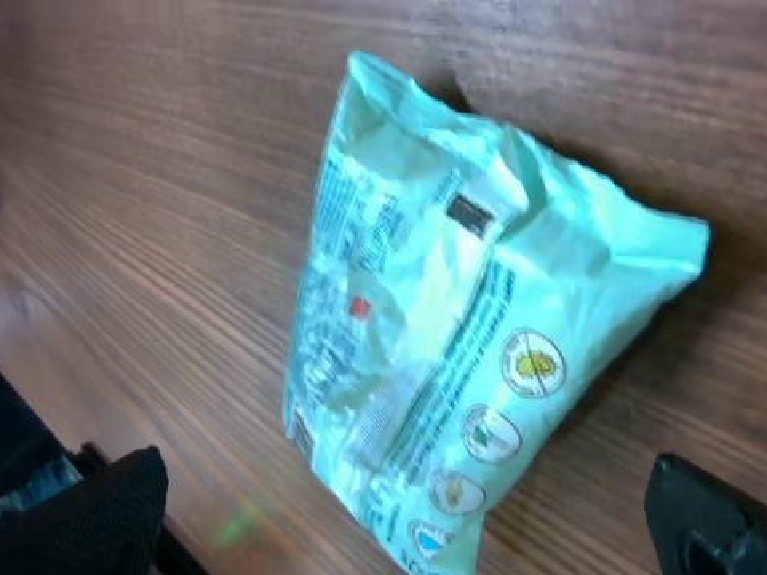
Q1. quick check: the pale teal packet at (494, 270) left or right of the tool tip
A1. right

